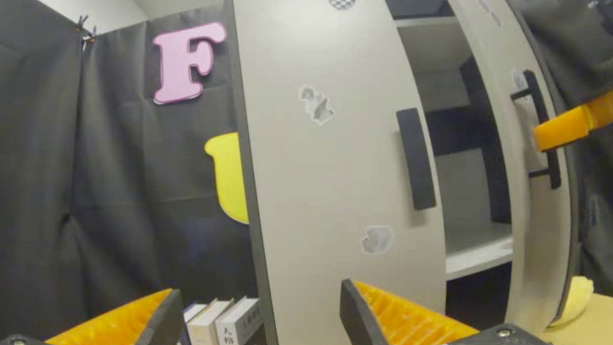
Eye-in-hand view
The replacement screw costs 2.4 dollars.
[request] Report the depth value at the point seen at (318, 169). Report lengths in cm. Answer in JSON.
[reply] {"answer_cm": 44.9}
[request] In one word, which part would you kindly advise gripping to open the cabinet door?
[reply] Handle
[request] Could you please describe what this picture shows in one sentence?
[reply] A pale cabinet with dark handles and a partly visible shelf interior stands in front of a black cloth decorated with a pink letter F and a yellow shape, with some books nearby.
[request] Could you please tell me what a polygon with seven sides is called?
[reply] A heptagon
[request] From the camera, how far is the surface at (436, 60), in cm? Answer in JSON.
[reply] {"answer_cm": 69.5}
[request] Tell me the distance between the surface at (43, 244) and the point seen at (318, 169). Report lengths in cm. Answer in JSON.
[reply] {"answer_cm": 88.2}
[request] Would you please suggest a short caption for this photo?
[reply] Gripper facing a pale cabinet
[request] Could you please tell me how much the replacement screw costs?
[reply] The replacement screw costs 2.4 dollars.
